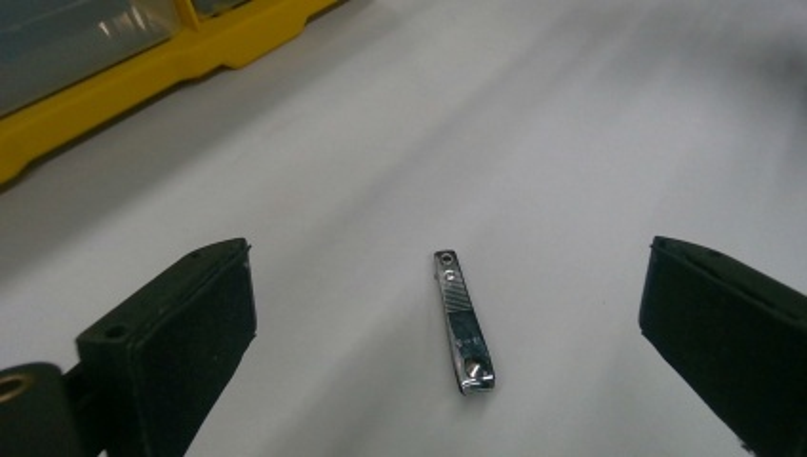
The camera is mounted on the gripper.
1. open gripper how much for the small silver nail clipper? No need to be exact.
11 mm
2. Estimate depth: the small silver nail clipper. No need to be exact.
147 mm
